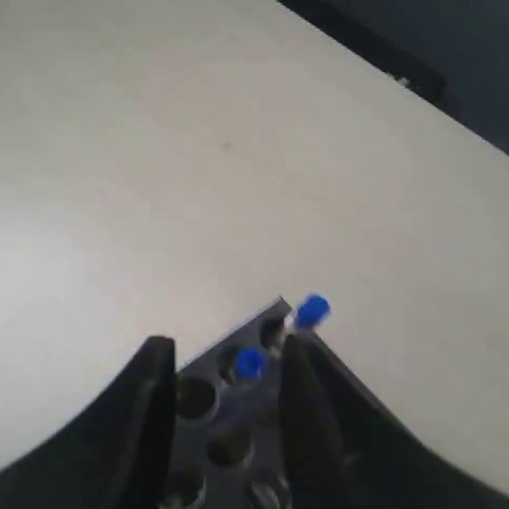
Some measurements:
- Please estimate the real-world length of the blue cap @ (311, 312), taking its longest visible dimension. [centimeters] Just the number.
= 1.8
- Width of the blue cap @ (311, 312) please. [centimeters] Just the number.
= 1.2
